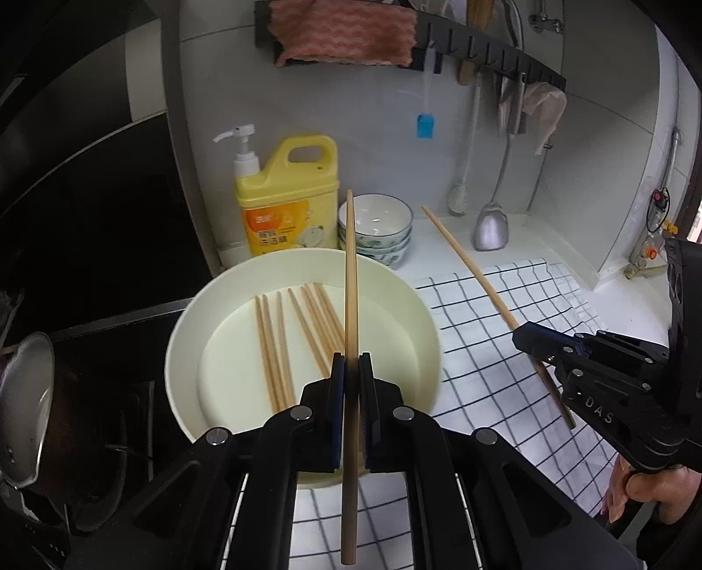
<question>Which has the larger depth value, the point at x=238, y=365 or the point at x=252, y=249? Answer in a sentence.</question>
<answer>As for the point at x=238, y=365 and the point at x=252, y=249, the farther away is the point at x=252, y=249.</answer>
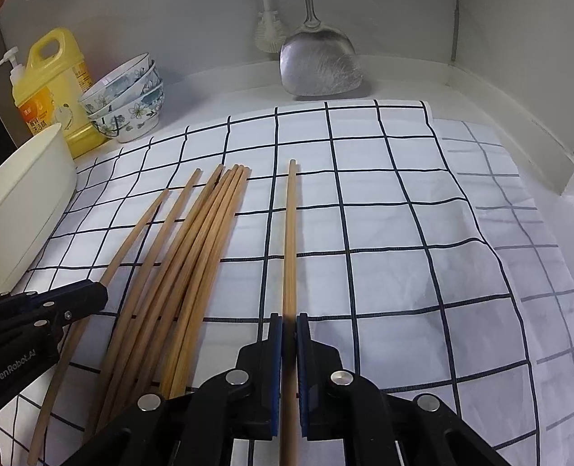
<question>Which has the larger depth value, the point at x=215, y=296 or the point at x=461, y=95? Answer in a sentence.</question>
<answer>As for the point at x=215, y=296 and the point at x=461, y=95, the farther away is the point at x=461, y=95.</answer>
